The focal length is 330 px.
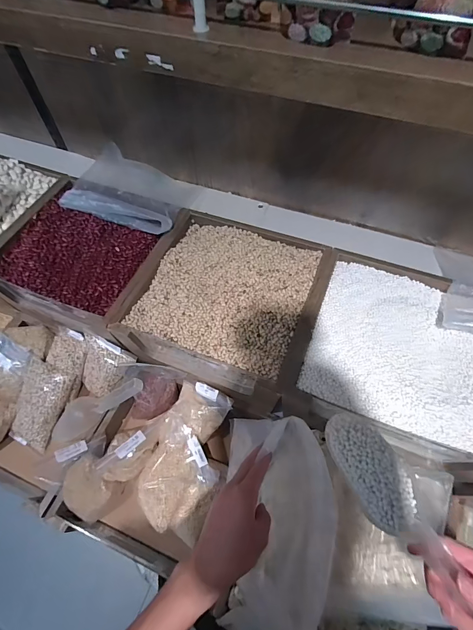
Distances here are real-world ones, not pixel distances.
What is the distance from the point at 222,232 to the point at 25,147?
71.2cm

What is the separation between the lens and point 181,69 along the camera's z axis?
0.394 m

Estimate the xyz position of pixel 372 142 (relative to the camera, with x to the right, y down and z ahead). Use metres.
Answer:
(0.251, -0.317, 0.604)

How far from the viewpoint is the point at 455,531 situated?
598mm

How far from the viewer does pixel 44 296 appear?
671 millimetres

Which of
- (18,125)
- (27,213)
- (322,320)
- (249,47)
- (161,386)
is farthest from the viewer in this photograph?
(18,125)

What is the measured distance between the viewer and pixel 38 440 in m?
0.725

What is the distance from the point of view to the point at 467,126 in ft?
1.105

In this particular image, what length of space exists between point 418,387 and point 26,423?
79.1cm

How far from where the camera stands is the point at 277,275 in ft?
2.141

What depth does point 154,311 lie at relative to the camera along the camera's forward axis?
0.648 metres

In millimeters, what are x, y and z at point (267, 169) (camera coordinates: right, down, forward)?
(73, -341, 770)

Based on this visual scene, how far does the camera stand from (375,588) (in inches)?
20.49

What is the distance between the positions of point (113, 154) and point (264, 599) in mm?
967

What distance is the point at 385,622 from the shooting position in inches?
20.56

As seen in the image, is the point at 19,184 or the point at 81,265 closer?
the point at 81,265

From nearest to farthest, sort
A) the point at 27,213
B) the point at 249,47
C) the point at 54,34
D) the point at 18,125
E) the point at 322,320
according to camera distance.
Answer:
the point at 249,47 → the point at 54,34 → the point at 322,320 → the point at 27,213 → the point at 18,125

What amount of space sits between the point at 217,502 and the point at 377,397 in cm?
31.0

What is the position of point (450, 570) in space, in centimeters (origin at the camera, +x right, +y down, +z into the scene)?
(22.2, 26.6, 34.1)

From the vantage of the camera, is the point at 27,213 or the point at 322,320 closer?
the point at 322,320

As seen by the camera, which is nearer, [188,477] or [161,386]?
[188,477]

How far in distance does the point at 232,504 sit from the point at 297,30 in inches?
21.19

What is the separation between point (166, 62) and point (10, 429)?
77.1 centimetres
